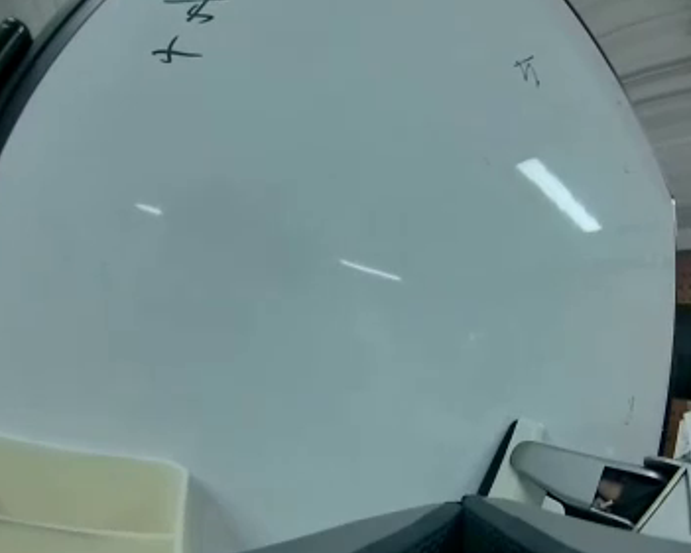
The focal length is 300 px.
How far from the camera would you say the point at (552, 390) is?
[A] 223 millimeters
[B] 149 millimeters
[A]
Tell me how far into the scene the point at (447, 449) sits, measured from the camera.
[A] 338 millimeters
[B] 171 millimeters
[B]
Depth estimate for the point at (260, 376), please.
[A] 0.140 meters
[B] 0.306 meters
[A]
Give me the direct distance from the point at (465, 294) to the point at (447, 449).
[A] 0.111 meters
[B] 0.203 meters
[A]
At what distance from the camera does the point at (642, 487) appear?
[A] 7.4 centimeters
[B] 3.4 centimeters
[A]
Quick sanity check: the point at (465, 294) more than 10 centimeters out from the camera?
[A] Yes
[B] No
[A]
